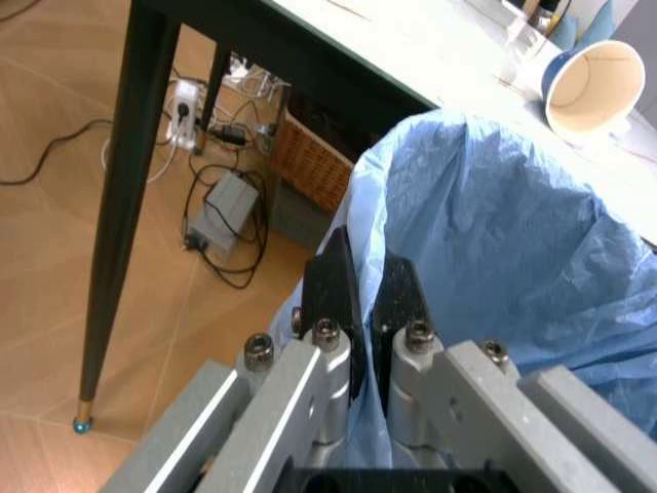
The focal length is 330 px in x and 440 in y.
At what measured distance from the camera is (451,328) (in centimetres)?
23.4

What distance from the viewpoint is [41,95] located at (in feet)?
3.418

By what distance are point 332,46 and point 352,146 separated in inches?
33.67

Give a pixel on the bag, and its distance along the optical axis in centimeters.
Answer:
(494,235), 20.7 centimeters

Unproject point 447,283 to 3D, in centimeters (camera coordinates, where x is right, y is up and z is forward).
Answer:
(8.0, -1.7, 22.1)

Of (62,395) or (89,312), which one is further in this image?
(62,395)

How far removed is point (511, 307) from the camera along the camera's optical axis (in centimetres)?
22.3

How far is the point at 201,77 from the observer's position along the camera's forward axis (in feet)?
4.686

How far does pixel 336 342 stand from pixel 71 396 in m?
0.854

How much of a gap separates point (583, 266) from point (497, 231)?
5.4 cm

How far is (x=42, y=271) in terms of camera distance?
79.9 cm

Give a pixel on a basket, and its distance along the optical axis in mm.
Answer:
(307,165), 1095 mm

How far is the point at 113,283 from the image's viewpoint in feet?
1.607

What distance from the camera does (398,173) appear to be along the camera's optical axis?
160 millimetres

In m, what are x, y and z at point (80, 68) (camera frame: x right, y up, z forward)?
(-0.876, 0.483, 1.164)

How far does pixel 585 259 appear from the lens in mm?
200

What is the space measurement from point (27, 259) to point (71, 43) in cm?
73.8

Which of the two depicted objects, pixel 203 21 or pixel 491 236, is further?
pixel 203 21

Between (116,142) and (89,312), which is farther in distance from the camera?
(89,312)
